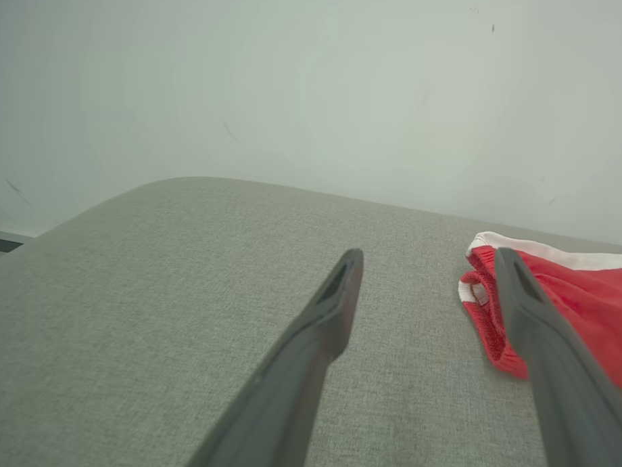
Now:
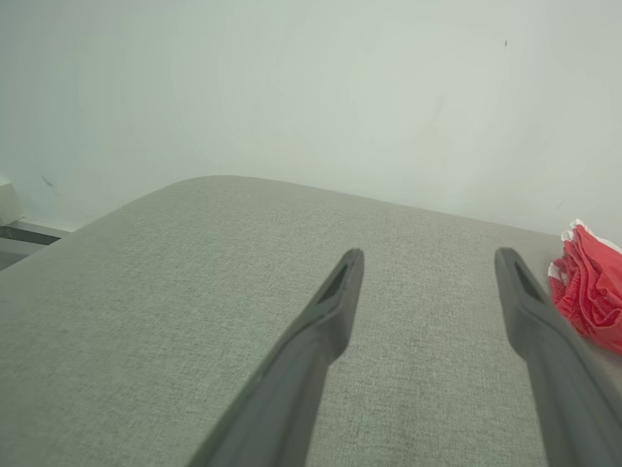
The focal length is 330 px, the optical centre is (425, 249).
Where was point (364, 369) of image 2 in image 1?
[331, 404]
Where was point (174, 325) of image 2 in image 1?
[113, 358]
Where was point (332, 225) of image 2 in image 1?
[305, 230]
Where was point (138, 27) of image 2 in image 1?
[97, 18]
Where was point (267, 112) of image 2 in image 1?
[239, 107]
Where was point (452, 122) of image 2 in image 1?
[438, 114]
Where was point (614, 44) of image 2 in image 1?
[608, 28]
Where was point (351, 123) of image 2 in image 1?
[330, 117]
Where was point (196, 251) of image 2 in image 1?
[148, 266]
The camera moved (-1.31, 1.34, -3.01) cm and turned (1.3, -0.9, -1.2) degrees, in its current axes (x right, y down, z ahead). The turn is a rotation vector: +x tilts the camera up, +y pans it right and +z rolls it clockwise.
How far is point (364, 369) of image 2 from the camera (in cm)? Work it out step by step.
In image 1: (331, 404)
Lens distortion: small
With the camera's turn undone = (331, 404) rotated by (-1.3, 0.9, 1.2) degrees = (332, 411)
Disparity in y = 411 - 369 = 42 px
Pixels from centre = 411 - 249 = 162 px
Depth = (focal length * move down - pixels from centre * move ahead) / disparity = (330 * 1.34 - 162 * (-3.01)) / 42 = (442.2 - (-487.62)) / 42 = 929.82 / 42 = 22.1 cm
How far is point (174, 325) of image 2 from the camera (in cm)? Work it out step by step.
In image 1: (113, 358)
Lens distortion: too large to triangulate
Depth by eye ≈ 22.0 cm
